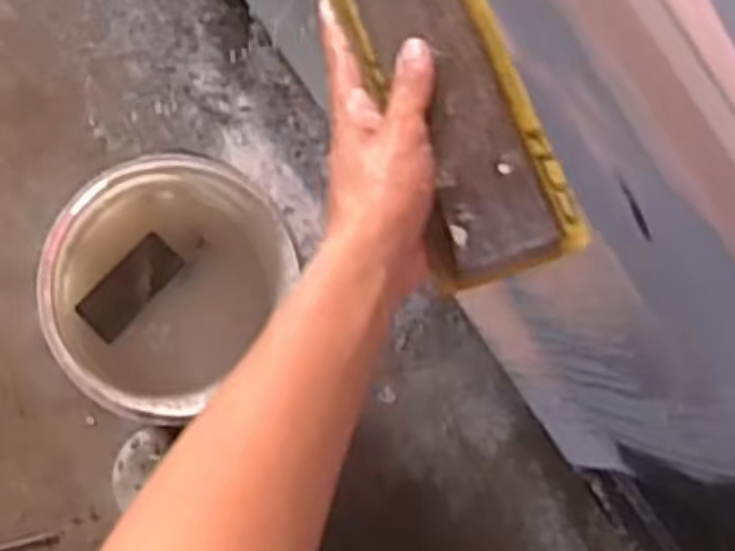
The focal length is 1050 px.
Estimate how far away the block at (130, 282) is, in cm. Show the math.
Endpoints: (172, 246), (89, 328)
Actual size ≈ 15.1 cm
Size in the image = √((172 − 89)² + (328 − 246)²) = 117 px
Distance from the camera = focal length × actual size ÷ size in the image = 1050 × 15.1 ÷ 117 = 135.5 cm
